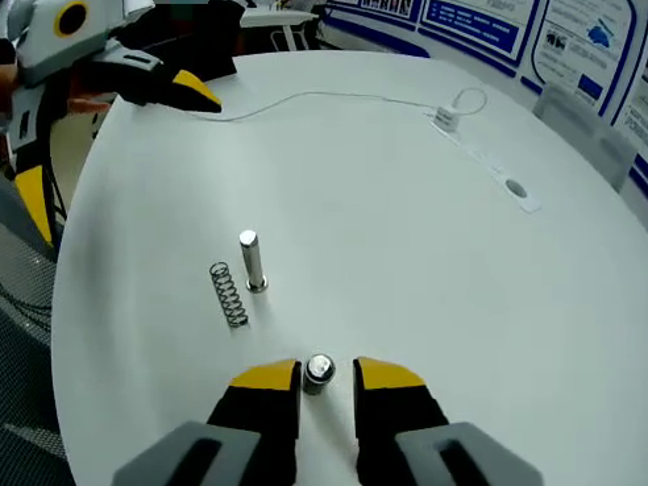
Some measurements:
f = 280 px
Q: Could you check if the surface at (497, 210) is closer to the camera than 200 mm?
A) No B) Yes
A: A)
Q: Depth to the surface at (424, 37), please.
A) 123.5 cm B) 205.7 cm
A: B)
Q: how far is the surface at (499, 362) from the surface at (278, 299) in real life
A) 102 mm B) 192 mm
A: B)
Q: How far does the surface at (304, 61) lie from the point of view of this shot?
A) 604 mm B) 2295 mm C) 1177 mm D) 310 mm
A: A)
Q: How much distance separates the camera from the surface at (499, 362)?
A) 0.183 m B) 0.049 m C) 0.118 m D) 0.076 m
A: A)
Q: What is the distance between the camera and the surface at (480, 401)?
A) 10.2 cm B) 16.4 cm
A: B)
